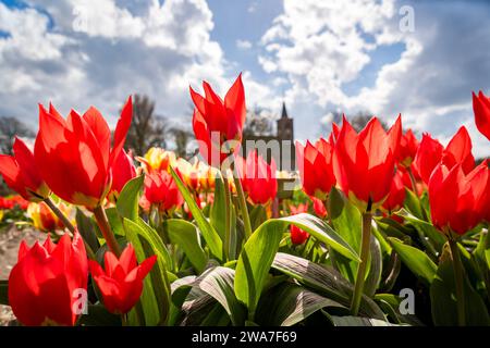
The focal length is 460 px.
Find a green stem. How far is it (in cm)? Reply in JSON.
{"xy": [362, 263], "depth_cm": 38.0}
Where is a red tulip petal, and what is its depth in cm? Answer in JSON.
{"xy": [122, 129], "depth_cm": 37.0}
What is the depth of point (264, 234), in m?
0.384
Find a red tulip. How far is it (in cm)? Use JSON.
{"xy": [80, 153], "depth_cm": 34.2}
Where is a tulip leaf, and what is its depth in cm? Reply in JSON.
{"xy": [269, 248], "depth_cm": 39.2}
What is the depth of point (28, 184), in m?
0.420
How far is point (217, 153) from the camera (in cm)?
45.8
